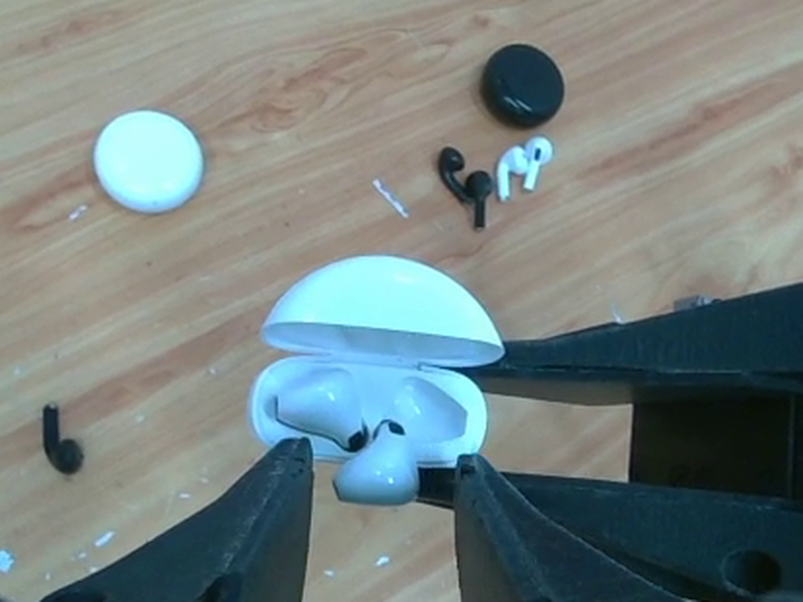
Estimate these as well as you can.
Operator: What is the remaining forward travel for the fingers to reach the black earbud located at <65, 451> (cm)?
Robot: approx. 9.6 cm
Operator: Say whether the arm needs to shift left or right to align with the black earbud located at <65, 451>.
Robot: left
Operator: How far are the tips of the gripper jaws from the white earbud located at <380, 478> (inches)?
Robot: approx. 0.2 in
